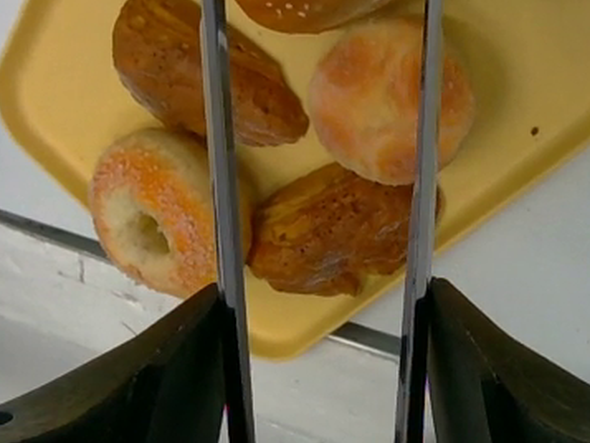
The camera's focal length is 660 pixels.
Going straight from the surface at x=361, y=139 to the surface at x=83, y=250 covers 9.3 in.
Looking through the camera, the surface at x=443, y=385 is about 4.2 in away.
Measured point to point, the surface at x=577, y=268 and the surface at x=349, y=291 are 4.3 in apart.
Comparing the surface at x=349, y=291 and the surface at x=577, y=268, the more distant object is the surface at x=349, y=291.
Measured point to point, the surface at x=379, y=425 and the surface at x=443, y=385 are 11.6 in apart.
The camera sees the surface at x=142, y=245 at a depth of 12.9 in.
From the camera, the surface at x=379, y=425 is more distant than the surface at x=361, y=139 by 5.4 in.
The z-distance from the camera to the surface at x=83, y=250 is 16.5 in.
